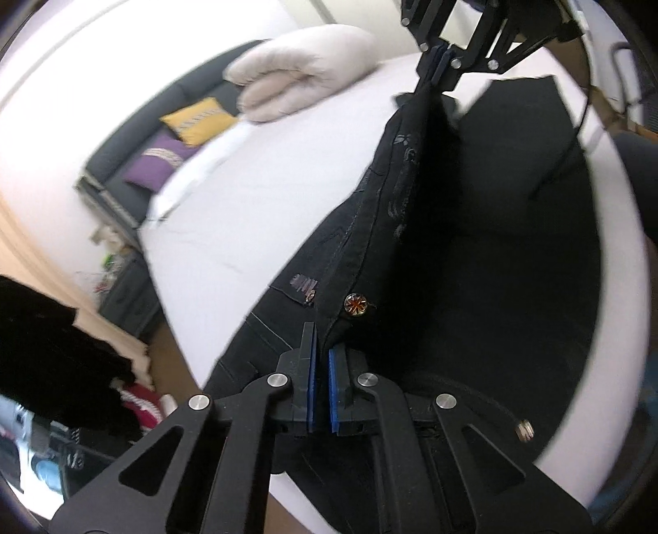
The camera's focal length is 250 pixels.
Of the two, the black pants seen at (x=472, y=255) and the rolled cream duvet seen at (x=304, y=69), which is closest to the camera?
The black pants
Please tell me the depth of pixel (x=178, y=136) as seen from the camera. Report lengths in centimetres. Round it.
Approx. 125 cm
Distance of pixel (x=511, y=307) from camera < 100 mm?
No
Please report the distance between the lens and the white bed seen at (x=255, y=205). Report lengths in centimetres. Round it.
Approx. 56 cm
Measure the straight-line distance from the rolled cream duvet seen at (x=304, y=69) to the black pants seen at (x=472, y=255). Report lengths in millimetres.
Approx. 1028 mm
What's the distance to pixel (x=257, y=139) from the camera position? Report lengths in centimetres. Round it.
Approx. 108 cm
